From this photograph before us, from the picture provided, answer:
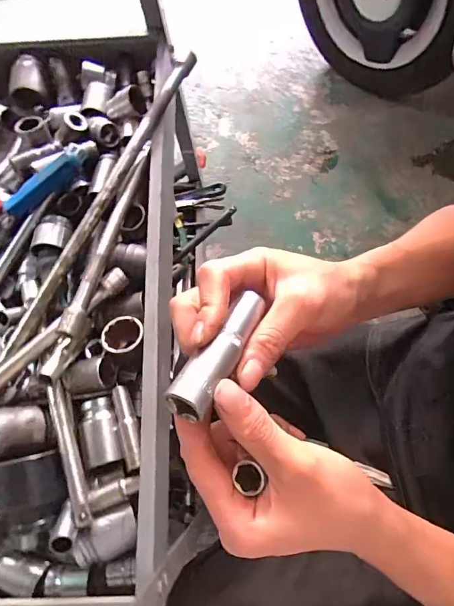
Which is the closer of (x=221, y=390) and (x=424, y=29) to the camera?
(x=221, y=390)

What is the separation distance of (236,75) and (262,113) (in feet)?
0.694

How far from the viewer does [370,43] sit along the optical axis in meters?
0.983

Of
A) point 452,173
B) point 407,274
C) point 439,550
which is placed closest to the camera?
point 439,550

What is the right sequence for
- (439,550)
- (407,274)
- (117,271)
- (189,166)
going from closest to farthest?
(439,550) < (407,274) < (117,271) < (189,166)

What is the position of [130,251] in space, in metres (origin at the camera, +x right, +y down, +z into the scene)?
(-0.106, -0.056, 0.437)

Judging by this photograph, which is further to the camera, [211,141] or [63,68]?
[211,141]

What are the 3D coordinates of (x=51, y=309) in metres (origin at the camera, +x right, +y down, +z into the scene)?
(-0.181, 0.008, 0.412)

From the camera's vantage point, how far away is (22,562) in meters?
0.355

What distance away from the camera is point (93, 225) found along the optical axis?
0.427 m

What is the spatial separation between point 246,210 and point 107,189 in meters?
0.607

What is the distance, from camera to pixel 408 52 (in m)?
0.929

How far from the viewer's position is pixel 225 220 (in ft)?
2.601

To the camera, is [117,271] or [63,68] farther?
[63,68]

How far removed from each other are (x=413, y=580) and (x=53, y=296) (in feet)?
1.241

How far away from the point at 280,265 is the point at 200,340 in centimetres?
7.4

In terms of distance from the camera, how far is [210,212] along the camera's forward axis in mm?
832

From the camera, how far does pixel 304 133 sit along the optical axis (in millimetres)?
1089

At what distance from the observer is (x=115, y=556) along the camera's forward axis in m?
0.340

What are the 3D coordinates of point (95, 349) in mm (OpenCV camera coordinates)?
(-135, 48, 406)

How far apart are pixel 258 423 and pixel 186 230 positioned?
659 mm

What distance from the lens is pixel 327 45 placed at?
1038 millimetres

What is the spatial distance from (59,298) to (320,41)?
3.313ft
